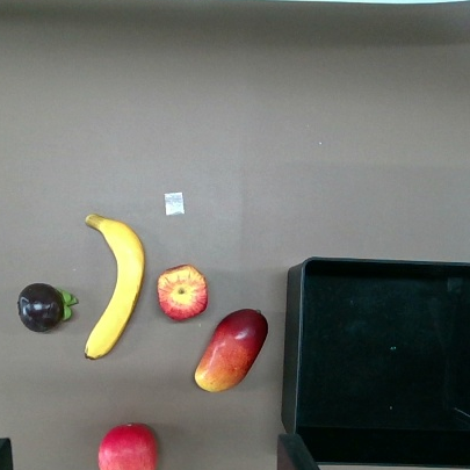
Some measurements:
Query: If the gripper is at the image centre, which way, right or left, must it move in the image to get away from the banana?
Result: Right.
Query: Someone sharing the camera's viewpoint is told to glance toward the banana. With 12 o'clock straight ahead, should they glance nearer 9 o'clock or 3 o'clock?
Result: 9 o'clock.
